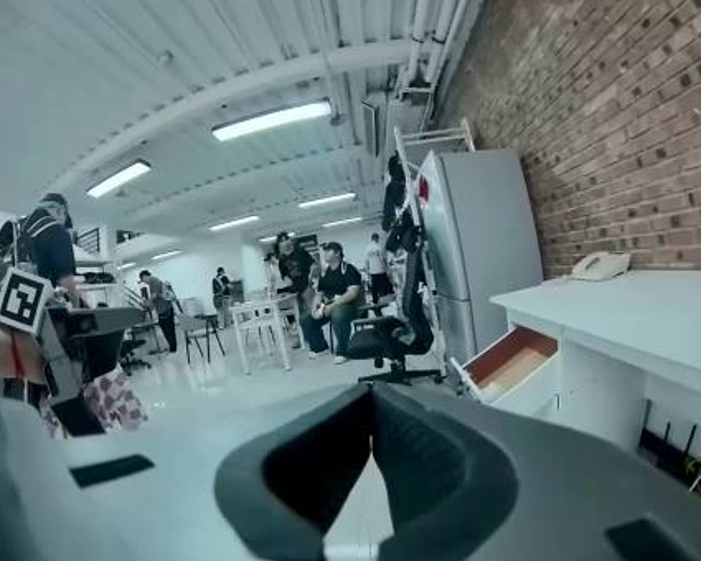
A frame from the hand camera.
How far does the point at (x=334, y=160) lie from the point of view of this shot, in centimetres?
Roughly 365.6 cm
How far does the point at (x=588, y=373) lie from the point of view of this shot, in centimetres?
Roughly 53.4 cm
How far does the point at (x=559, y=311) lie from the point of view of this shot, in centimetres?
Roughly 54.6 cm
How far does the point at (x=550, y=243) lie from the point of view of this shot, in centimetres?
Roughly 116.3 cm
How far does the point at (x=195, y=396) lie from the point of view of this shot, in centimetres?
Roughly 214.2 cm
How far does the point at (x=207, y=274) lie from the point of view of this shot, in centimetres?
Roughly 424.0 cm
